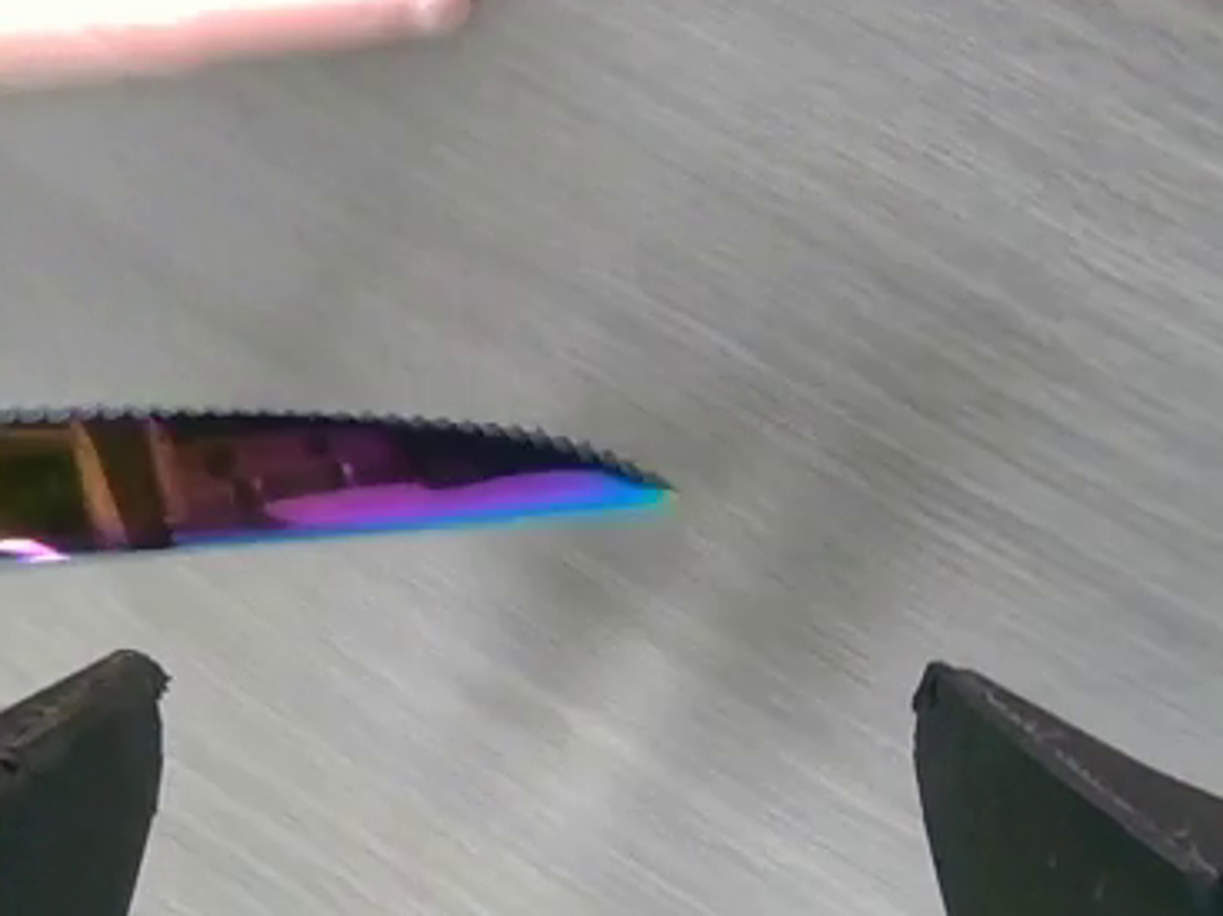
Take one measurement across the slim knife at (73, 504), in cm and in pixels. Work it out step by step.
Actual size ≈ 1.6 cm
Edges: (65, 412), (78, 554)
Size in the image = √((78 - 65)² + (554 - 412)²) = 143 px
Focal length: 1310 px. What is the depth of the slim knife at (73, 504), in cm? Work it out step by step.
Depth = focal length × actual size / size in the image = 1310 × 1.6 / 143 = 14.7 cm
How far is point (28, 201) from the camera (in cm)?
30.1
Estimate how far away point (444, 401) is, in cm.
28.3
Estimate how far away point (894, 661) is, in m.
0.266
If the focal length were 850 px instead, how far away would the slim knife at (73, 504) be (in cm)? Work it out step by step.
Depth = focal length × actual size / size in the image = 850 × 1.6 / 143 = 9.5 cm
